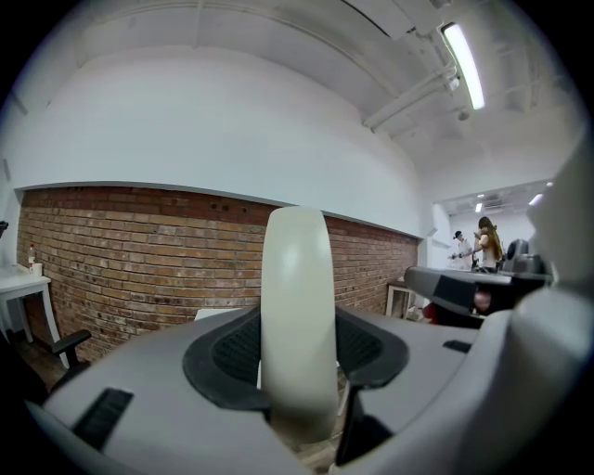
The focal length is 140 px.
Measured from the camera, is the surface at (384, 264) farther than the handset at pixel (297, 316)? yes
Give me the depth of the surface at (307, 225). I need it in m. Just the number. 0.100
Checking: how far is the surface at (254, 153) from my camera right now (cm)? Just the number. 77.8
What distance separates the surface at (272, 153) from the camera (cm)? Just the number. 83.4
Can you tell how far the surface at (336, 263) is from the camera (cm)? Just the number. 120.7
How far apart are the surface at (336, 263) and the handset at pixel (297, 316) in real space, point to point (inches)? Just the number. 47.5
